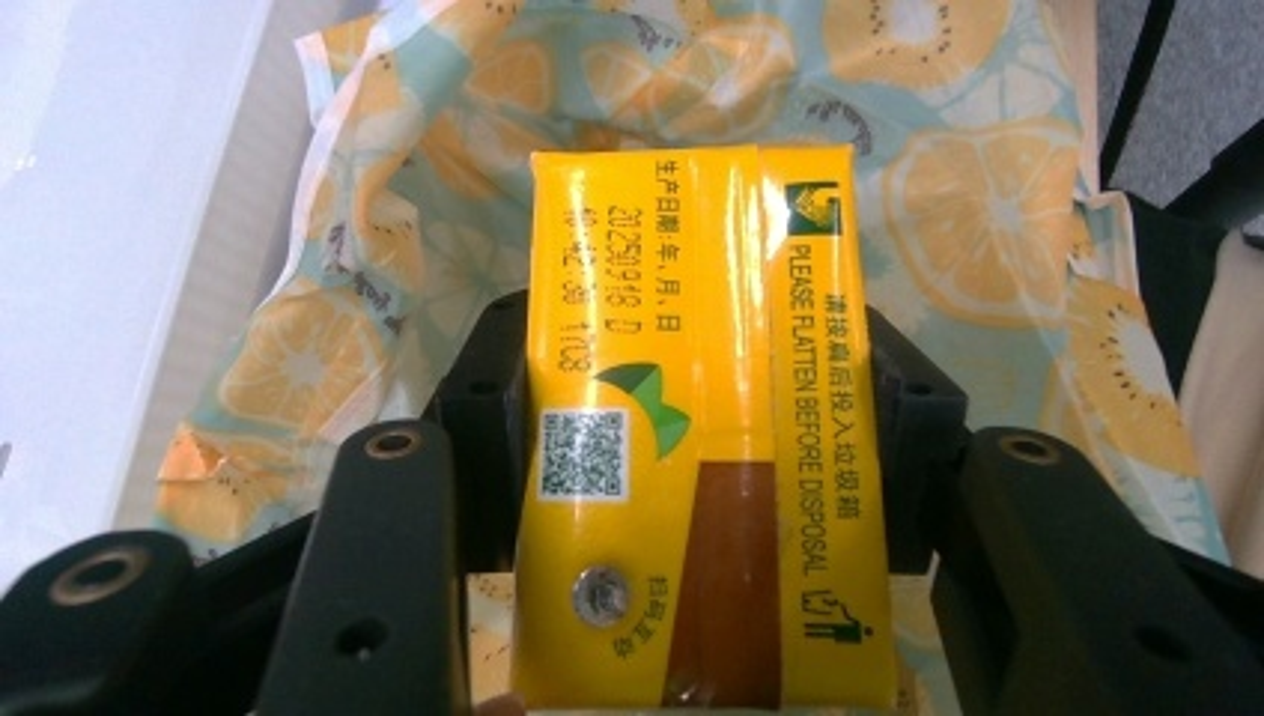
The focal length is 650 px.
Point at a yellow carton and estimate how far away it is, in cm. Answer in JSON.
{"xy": [705, 547], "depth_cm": 8.3}
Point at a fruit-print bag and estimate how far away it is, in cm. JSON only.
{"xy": [454, 85], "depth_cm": 12.9}
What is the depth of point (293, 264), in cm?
14.7
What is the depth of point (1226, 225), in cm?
41.1
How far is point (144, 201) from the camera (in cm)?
22.7
